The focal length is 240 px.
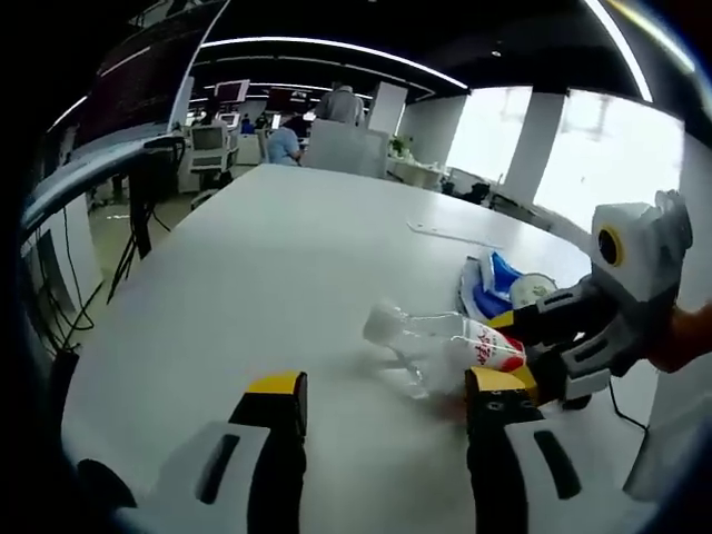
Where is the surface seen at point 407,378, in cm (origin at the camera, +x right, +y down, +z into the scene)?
(2.3, 8.4, 17.6)

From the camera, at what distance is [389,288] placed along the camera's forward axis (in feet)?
0.915

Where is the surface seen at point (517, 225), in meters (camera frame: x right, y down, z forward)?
(0.719, -0.253, 1.046)

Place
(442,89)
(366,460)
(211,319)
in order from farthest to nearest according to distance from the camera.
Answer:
(442,89)
(211,319)
(366,460)

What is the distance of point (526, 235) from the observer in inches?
34.98

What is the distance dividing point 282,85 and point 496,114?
185.59 inches

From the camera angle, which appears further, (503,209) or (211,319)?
(503,209)

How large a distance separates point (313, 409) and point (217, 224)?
0.325m

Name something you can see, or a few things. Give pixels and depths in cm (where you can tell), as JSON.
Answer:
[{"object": "black cable", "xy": [623, 416]}, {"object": "thin flat strip", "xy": [451, 235], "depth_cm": 52.7}, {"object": "white table", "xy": [279, 279], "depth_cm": 24.0}, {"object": "clear plastic water bottle", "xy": [438, 339]}]

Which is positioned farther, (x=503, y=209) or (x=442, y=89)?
(x=442, y=89)

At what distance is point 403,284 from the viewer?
0.296m

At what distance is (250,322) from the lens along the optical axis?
0.593ft

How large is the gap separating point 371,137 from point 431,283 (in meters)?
1.124

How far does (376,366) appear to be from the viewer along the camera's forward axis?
0.591 feet

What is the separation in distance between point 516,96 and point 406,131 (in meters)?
3.586

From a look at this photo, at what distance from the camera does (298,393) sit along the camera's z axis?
0.294 feet

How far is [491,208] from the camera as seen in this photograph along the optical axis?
108.51 inches

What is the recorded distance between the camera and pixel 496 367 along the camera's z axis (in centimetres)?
13.5
